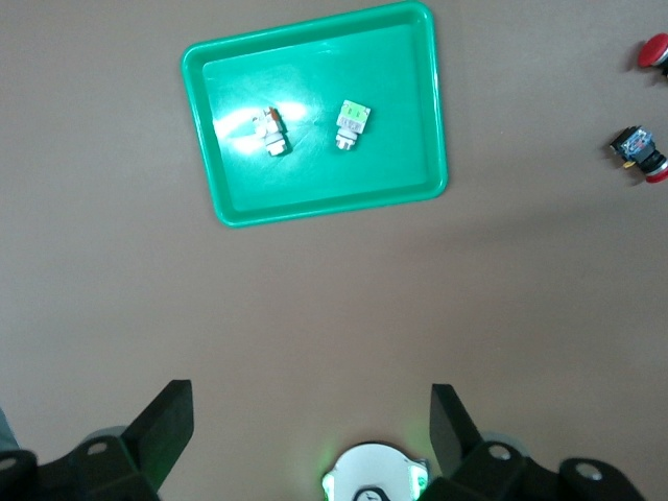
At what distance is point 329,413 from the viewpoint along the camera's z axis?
2.322 ft

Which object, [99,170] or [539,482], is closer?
[539,482]

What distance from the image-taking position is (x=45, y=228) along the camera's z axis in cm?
64.2

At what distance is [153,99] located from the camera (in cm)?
57.8

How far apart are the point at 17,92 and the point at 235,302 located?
17.36 inches

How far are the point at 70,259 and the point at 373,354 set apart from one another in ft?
1.703

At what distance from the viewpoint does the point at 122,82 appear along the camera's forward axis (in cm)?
57.4

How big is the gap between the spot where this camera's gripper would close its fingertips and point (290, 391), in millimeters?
568

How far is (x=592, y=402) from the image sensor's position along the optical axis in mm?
672

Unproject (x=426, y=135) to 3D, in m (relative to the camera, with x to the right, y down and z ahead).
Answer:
(0.125, -0.168, 0.566)

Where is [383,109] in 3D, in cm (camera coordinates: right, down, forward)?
(6.5, -20.4, 56.4)

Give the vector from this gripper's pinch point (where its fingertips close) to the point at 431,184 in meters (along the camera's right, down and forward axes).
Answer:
(0.144, -0.163, 0.410)

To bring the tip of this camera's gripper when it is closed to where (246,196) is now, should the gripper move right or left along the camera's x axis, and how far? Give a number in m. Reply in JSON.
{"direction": "left", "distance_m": 0.126}

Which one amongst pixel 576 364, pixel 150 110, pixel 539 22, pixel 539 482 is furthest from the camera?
pixel 576 364

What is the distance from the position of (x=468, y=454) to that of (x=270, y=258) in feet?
1.784

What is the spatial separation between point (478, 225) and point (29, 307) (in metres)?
0.751

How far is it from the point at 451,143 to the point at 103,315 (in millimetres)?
624

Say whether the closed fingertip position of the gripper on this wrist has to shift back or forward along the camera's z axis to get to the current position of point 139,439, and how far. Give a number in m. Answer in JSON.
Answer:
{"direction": "back", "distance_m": 0.050}

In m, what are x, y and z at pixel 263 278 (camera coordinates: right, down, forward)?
(-0.117, 0.037, 0.644)

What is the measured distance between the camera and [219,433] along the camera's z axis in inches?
28.88

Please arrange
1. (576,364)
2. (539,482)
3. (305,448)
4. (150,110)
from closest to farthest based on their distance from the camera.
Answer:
(539,482) < (150,110) < (576,364) < (305,448)

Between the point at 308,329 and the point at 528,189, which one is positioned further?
the point at 308,329

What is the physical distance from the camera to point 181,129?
0.588 m

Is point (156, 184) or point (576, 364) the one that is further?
point (576, 364)

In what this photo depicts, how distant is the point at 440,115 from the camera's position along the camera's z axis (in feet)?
1.768

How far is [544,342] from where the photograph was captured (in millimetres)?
648

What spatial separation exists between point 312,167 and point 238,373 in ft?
1.220
